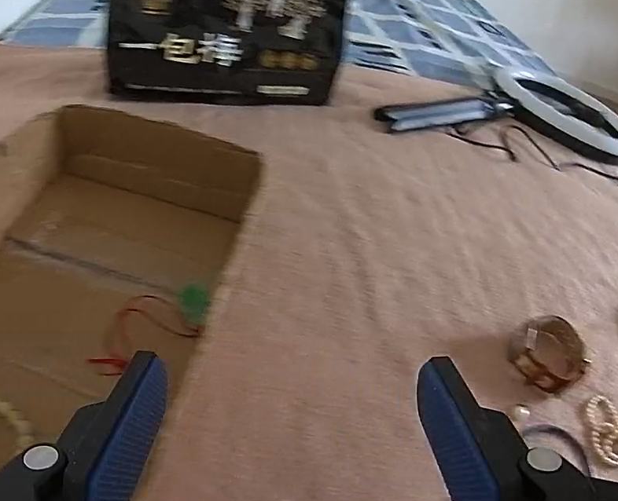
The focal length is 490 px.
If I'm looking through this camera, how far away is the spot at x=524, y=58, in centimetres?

87.0 cm.

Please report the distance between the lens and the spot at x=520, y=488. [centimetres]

7.0 cm.

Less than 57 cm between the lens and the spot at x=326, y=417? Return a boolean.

True

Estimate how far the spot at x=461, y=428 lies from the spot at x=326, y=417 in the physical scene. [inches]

6.8 in.

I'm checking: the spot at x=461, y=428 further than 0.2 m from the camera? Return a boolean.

False

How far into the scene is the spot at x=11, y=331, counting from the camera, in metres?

0.235 m.

